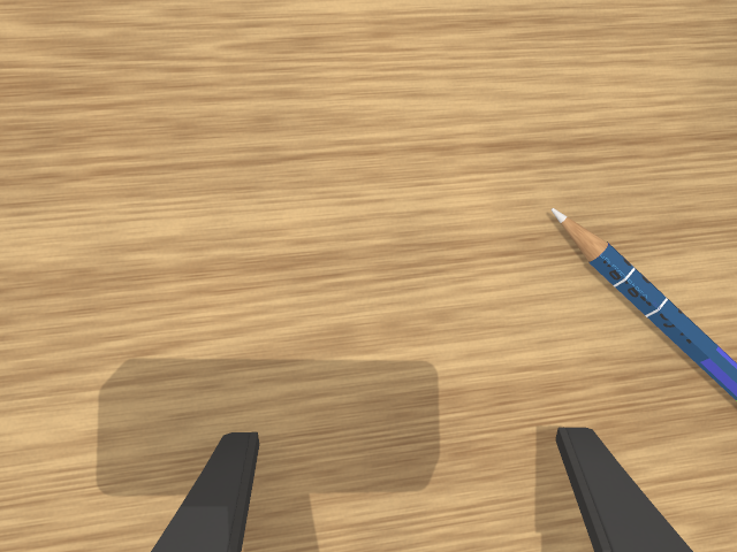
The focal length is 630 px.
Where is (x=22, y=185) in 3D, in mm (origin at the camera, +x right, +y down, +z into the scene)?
(-81, -21, 148)

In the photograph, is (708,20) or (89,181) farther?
(708,20)

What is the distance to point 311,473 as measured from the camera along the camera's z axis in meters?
0.148

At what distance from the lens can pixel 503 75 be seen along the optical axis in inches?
6.60

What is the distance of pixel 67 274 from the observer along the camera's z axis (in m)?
0.147

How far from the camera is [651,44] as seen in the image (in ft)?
0.573

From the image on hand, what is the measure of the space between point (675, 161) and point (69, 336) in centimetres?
16.1

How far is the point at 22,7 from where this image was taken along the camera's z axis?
153 millimetres

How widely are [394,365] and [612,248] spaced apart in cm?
6.2

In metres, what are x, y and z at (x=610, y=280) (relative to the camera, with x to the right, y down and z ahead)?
(0.062, 0.001, 0.160)

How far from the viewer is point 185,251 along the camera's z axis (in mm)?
151

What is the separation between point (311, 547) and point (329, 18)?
0.431 feet

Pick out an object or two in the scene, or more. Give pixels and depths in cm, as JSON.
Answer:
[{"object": "pencil", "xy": [715, 362], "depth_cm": 15.8}]

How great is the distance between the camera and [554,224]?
0.539ft

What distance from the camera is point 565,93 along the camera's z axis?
16.9 centimetres
